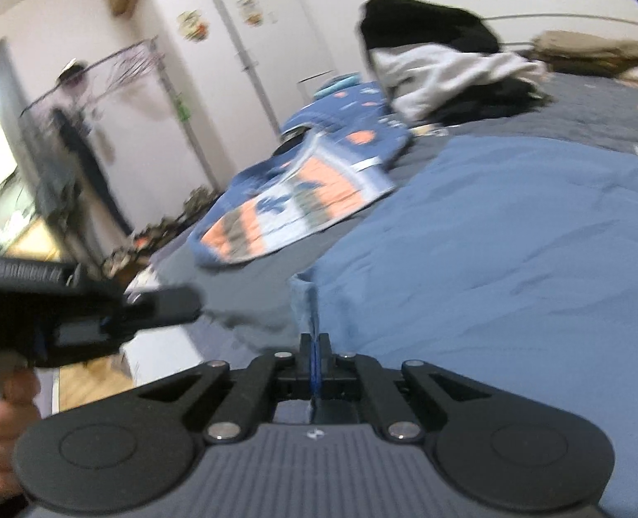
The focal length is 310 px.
Q: Can you tell me whether point <194, 399> or point <270, 169> is closer to the camera? Answer in JSON.
A: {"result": "point <194, 399>"}
Q: I want to know how far point <69, 233> is from the camera. Use m. No need to be exact. Answer in JSON.
A: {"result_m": 1.44}
Q: How far away from the viewer does point <173, 412> sit (m)? No need to be exact. Answer in JSON.
A: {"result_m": 0.06}
Q: From the camera's point of view, is point <54, 302> more than 0.25 meters away? Answer in JSON.
A: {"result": false}
Q: the camera and point <491, 322> more than 0.11 meters apart? Answer in JSON.
A: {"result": true}
